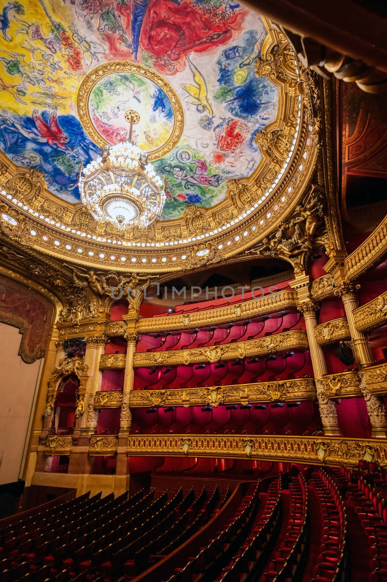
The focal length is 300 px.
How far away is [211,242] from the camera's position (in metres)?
13.7

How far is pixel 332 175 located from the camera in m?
8.26

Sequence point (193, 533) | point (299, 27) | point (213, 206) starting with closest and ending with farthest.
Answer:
point (299, 27) → point (193, 533) → point (213, 206)

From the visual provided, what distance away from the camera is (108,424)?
43.1 feet

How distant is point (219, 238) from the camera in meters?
13.5

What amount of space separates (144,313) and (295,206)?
28.4 feet

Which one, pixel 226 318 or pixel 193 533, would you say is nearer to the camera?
pixel 193 533

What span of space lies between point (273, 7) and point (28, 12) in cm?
1094

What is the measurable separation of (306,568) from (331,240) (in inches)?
329

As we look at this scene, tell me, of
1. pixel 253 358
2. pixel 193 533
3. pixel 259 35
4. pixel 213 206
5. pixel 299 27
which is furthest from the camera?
pixel 213 206

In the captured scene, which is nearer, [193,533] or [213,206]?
[193,533]

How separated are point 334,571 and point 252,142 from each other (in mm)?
11834

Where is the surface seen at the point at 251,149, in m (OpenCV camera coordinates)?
(2.19, -5.36, 11.52)

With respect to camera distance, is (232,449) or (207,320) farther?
(207,320)

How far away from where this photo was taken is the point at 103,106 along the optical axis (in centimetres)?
1106

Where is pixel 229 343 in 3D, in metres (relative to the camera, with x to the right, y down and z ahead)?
(1.41, 2.08, 12.03)

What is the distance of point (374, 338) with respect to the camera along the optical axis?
342 inches

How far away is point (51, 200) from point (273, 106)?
9.45 meters

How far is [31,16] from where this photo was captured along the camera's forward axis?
28.3ft

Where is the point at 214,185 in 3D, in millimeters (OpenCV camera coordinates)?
(892, -4544, 13070)

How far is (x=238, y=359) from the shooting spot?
11688mm

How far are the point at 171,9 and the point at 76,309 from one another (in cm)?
1187

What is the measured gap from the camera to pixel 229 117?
10.9 meters
